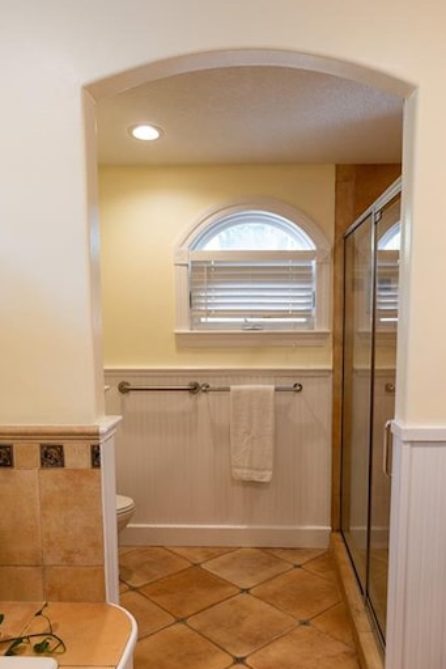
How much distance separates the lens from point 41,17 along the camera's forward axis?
4.64ft

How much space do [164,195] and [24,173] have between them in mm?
1607

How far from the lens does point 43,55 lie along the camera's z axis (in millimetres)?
1414

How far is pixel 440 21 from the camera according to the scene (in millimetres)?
1365

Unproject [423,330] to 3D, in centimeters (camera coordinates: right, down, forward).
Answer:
(55, 0, 138)

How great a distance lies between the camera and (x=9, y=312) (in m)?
1.42

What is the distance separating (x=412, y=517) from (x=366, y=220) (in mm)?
1402

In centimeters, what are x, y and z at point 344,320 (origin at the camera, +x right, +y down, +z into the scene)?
(67, -6, 278)

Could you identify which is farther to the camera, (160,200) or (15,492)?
(160,200)

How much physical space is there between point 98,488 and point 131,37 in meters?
1.19

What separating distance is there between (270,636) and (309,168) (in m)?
2.39

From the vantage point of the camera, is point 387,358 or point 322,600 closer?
point 387,358

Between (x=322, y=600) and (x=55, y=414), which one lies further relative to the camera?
(x=322, y=600)

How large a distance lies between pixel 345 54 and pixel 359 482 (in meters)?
1.87

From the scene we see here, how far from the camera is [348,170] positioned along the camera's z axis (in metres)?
2.86

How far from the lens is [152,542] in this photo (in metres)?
2.96

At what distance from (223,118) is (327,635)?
7.54ft

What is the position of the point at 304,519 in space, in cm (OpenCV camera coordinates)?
(48, 110, 288)

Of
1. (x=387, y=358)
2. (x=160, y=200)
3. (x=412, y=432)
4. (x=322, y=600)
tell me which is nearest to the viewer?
(x=412, y=432)

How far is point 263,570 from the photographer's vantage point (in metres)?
2.63

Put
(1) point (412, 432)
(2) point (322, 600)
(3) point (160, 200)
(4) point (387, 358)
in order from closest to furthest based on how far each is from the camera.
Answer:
(1) point (412, 432) < (4) point (387, 358) < (2) point (322, 600) < (3) point (160, 200)

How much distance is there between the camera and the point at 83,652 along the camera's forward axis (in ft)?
3.87

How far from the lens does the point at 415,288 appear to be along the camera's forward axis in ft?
4.54
